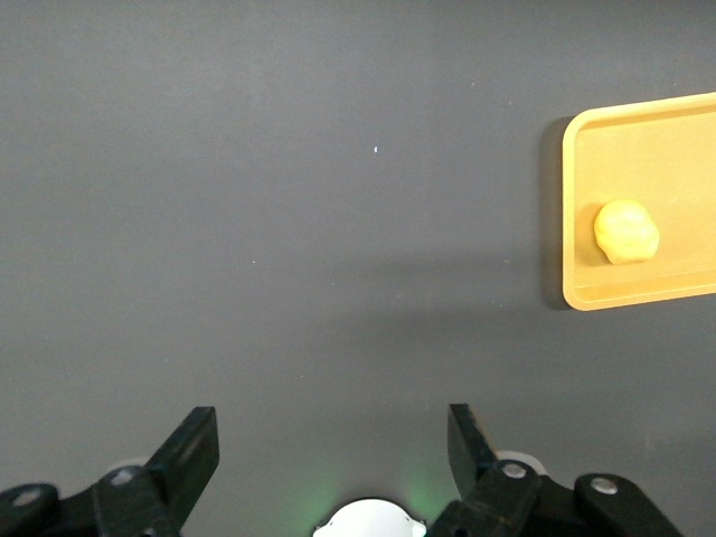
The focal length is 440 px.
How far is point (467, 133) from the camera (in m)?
0.555
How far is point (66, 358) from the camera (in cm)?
62.2
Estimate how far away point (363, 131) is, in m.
0.549
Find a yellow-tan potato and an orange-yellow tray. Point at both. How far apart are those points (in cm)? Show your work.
Yellow-tan potato: pixel (625, 232), depth ≈ 55.5 cm
Orange-yellow tray: pixel (671, 147), depth ≈ 56.3 cm
Gap in the image plane ≈ 13.0 cm
Depth gap = 56.3 - 55.5 = 0.8 cm
Straight-line distance = √(gap in the image plane² + depth gap²) = √(13.0² + 0.8²) = 13.0 cm
